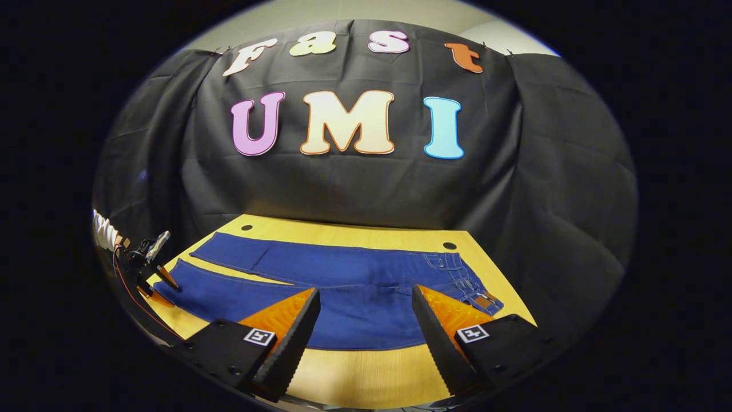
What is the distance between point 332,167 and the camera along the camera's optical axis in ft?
2.359

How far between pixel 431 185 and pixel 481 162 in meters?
0.292

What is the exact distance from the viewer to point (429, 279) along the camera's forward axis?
0.469 m

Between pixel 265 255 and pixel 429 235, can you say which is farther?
pixel 429 235

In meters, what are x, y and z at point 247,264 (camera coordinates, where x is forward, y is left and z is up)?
(0.466, 0.370, -0.191)

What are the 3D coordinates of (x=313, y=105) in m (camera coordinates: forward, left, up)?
(0.624, 0.221, 0.498)

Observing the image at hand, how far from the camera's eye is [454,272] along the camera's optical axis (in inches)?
19.42

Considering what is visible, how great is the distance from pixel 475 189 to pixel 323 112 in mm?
776

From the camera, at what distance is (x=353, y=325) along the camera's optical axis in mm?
309

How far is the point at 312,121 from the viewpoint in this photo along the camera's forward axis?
648 mm

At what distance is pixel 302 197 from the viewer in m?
0.771

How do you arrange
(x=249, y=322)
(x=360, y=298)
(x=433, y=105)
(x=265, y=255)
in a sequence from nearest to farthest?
(x=249, y=322)
(x=360, y=298)
(x=265, y=255)
(x=433, y=105)

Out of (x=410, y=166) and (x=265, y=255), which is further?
(x=410, y=166)

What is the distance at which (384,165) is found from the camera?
71.7 cm

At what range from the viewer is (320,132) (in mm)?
665

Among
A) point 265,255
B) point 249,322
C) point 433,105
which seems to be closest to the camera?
point 249,322

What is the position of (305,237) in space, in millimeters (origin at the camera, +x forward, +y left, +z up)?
(690, 241, -121)

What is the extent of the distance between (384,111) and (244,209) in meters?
0.844

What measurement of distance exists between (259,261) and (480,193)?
96.8 centimetres

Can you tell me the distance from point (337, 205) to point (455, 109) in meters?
0.731

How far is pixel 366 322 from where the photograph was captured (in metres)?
0.322

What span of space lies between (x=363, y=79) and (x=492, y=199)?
2.910 ft
